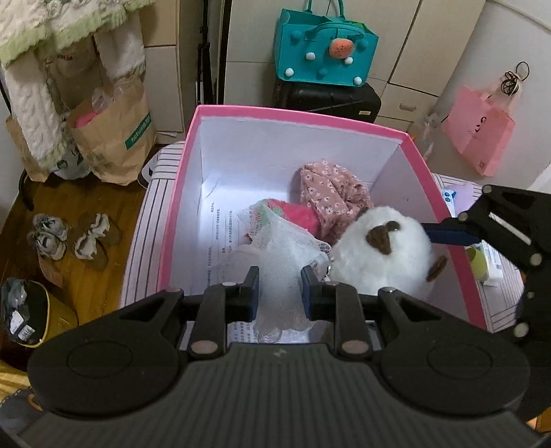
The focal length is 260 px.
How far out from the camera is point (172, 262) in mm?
132

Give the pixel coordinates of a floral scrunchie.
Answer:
[330,193]

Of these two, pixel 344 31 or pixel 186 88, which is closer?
pixel 344 31

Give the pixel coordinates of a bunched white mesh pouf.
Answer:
[286, 241]

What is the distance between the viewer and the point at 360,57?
2.075 feet

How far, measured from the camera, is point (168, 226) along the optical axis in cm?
12.8

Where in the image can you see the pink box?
(193,165)

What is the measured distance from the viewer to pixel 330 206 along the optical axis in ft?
0.75

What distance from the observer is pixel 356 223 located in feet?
0.52

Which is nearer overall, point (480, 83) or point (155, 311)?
point (155, 311)

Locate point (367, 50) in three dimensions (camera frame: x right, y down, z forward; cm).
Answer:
(26.6, -48.1, 61.5)

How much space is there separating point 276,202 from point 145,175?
0.24 meters

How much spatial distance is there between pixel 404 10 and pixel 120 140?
109.9 centimetres

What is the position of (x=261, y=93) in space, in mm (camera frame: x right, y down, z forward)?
(-61, -454, 900)

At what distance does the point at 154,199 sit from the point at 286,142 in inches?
5.94

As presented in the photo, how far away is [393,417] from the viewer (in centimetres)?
3.2

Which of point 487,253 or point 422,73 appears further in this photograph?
point 422,73

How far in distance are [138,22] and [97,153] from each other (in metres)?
0.49

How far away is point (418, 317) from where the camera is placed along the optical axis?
7.3 cm

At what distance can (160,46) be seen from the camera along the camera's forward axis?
747mm
